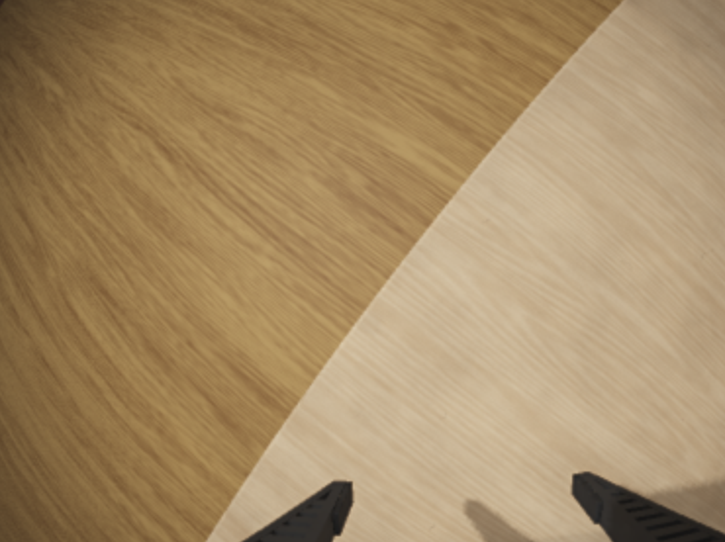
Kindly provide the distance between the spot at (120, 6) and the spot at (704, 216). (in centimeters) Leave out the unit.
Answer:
233.9
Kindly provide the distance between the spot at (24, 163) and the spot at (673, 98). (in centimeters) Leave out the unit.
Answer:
236.4
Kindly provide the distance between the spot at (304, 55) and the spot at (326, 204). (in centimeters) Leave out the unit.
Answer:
54.0
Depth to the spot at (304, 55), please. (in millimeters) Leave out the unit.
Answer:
1239
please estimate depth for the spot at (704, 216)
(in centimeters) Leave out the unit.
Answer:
16.2
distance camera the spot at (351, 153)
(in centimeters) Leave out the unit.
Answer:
116.2
